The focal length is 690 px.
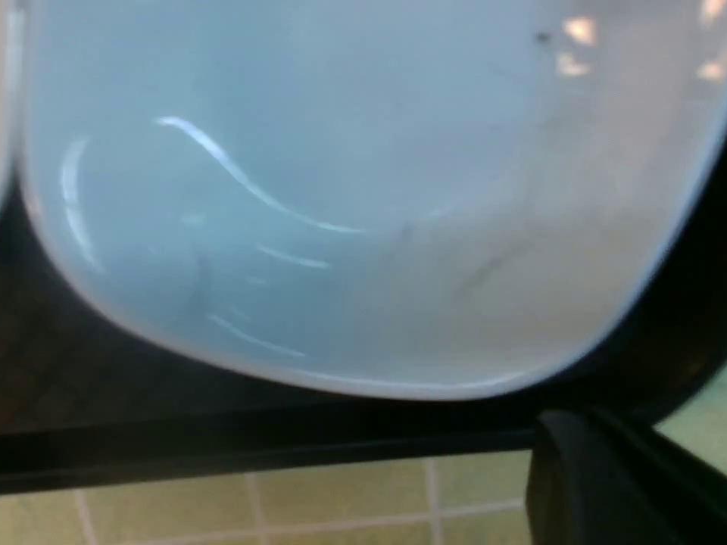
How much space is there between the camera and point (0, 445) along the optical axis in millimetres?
178

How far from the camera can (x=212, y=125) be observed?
0.503 feet

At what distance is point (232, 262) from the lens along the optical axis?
0.498ft

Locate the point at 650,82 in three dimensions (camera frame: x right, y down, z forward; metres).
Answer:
(0.057, -0.038, 0.142)

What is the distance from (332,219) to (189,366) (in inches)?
2.12

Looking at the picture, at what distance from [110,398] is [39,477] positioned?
3.0 centimetres

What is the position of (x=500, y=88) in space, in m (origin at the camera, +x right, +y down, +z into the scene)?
(0.030, -0.041, 0.154)

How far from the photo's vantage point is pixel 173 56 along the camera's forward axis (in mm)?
145

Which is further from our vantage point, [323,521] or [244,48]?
[323,521]

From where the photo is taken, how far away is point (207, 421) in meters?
0.18

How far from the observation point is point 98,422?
17.8cm

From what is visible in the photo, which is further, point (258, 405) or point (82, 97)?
point (258, 405)

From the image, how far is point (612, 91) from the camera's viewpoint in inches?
5.76

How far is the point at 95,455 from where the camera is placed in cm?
17.8

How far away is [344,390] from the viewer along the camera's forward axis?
0.482 ft

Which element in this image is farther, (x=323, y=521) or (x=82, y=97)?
(x=323, y=521)

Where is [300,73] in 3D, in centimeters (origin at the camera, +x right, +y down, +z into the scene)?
(-1.4, -4.4, 15.2)

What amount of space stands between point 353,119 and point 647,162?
63 millimetres

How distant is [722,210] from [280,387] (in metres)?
0.11

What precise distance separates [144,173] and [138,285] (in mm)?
24

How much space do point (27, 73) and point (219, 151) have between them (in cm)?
4.2
